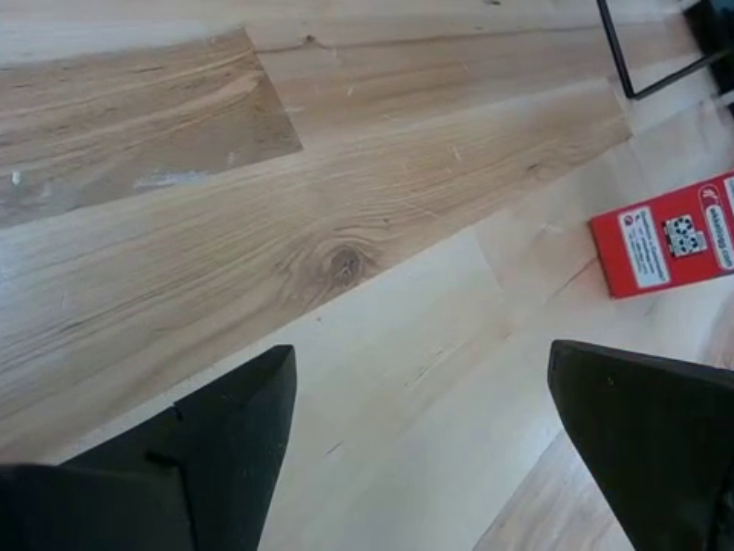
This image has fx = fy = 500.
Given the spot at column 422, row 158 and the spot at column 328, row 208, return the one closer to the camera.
The spot at column 328, row 208
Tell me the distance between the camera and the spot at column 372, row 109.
Around 6.8 inches
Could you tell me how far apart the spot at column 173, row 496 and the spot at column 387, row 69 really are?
Around 6.5 inches
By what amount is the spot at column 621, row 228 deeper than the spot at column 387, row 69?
Around 2.0 inches
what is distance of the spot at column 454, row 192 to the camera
Around 7.5 inches
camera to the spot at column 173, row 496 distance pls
Around 2.3 inches
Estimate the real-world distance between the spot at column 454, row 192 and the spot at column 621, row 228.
Around 3.9 inches
